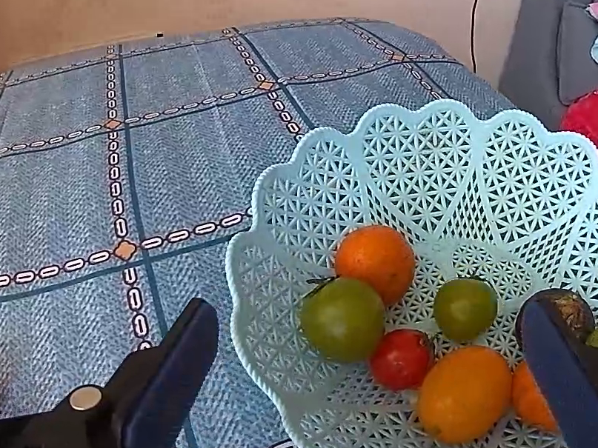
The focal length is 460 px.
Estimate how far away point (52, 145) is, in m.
0.286
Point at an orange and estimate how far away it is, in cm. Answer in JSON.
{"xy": [464, 399], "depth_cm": 15.9}
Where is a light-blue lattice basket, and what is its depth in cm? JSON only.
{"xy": [509, 202], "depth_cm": 26.4}
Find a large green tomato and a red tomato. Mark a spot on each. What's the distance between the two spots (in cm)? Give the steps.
Large green tomato: at (340, 315), depth ≈ 17.4 cm
Red tomato: at (402, 359), depth ≈ 18.1 cm
Difference across the image ≈ 3.3 cm
Depth difference = 18.1 - 17.4 = 0.7 cm
Total distance = √(difference across the image² + depth difference²) = √(3.3² + 0.7²) = 3.4 cm
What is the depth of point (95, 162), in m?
0.274
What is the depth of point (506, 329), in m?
0.216
